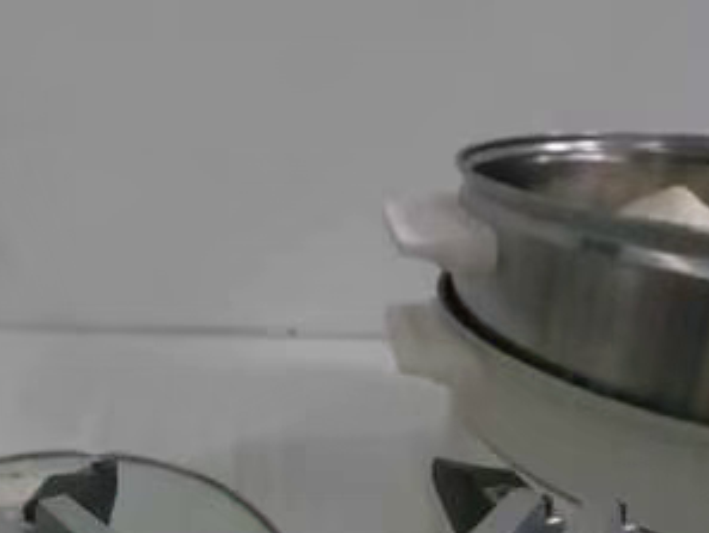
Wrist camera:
- pixel (550,235) camera depth (inches): 14
- which farther pixel (247,467) or pixel (538,479): pixel (247,467)
- pixel (552,268)/pixel (294,323) closer to camera: pixel (552,268)
- pixel (497,429) camera depth (inches): 15
- distance from camera to pixel (211,242) (inches): 29
